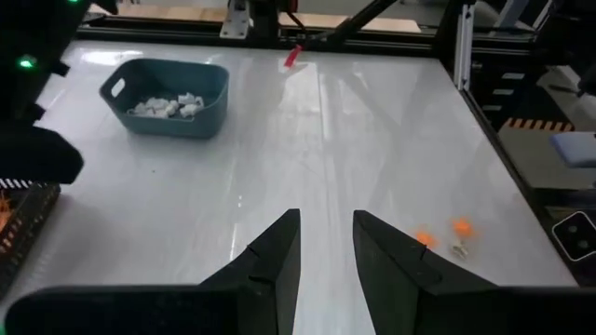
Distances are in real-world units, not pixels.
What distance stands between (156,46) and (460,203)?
57.0cm

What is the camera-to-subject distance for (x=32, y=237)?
0.30 metres

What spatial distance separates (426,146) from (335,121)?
13.6 cm

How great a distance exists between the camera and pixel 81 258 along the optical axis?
29.4cm

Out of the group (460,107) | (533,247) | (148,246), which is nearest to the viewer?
(148,246)

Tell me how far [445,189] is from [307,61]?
0.33 m

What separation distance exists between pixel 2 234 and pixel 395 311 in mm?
344

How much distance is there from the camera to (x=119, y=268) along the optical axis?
29.1 cm

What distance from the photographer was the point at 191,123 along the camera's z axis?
38.2 cm

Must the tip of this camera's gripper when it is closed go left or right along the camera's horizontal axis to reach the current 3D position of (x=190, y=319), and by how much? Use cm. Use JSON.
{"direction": "left", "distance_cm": 2.3}

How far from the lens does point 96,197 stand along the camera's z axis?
0.34 m

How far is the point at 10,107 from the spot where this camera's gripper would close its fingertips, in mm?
242

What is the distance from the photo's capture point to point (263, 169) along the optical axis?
384mm

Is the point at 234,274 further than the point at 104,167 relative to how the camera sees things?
No

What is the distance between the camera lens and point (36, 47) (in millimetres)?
212

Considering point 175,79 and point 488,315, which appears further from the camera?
point 175,79

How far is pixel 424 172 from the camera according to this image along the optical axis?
0.40m

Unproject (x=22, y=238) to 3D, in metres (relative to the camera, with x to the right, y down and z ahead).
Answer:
(-0.265, 0.065, 0.285)

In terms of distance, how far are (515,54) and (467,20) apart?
0.508ft

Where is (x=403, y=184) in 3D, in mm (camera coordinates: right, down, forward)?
(131, 18, 383)

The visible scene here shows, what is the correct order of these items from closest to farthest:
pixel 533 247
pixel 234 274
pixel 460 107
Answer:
1. pixel 234 274
2. pixel 533 247
3. pixel 460 107

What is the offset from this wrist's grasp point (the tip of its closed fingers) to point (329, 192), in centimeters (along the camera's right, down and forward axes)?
(2.5, 0.7, 25.8)

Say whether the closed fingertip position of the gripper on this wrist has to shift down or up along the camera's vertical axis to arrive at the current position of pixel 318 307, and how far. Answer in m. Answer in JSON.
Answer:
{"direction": "down", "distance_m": 0.109}

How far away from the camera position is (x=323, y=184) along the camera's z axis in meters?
0.38

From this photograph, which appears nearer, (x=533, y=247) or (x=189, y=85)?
(x=533, y=247)

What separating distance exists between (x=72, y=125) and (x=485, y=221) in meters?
0.55

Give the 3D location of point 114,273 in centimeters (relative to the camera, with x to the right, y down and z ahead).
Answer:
(-18.0, 9.9, 28.8)
